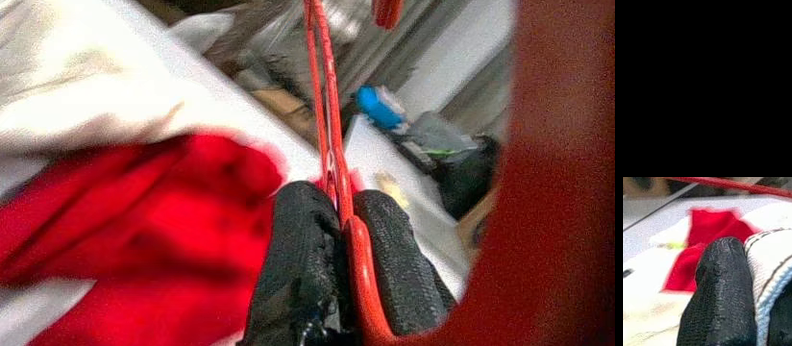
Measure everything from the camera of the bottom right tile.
Of point (706, 256) and point (662, 192), the camera is closer to point (706, 256).
By my estimate, point (762, 337) is 6 cm from the camera.
The distance from the camera to point (672, 200) is 86 cm.
